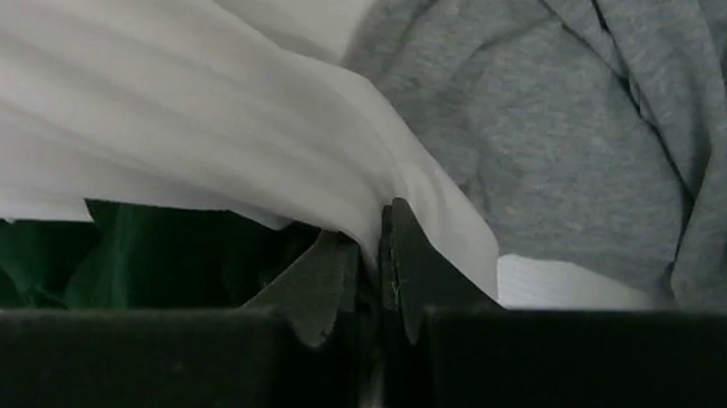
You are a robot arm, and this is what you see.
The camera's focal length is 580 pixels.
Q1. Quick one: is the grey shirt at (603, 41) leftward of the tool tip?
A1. No.

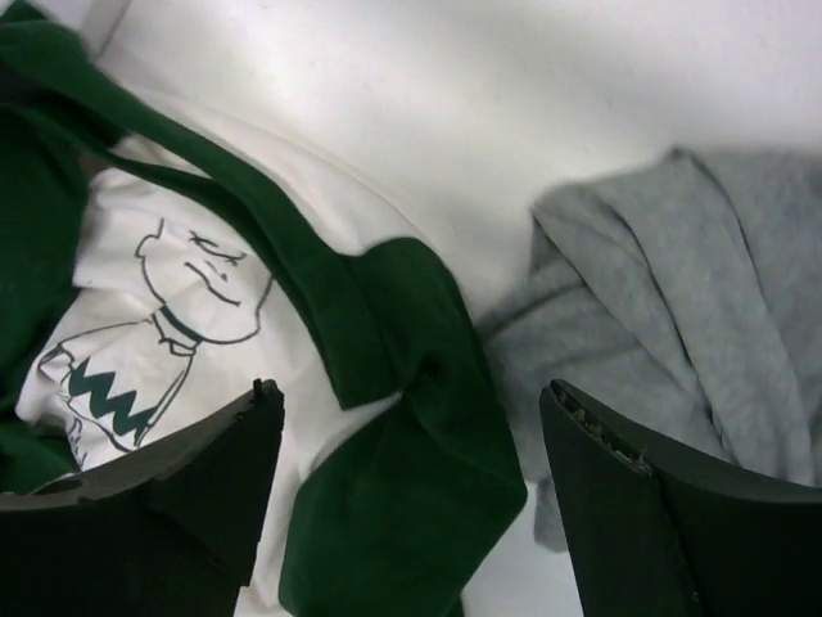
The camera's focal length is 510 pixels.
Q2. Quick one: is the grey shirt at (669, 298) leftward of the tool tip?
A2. No.

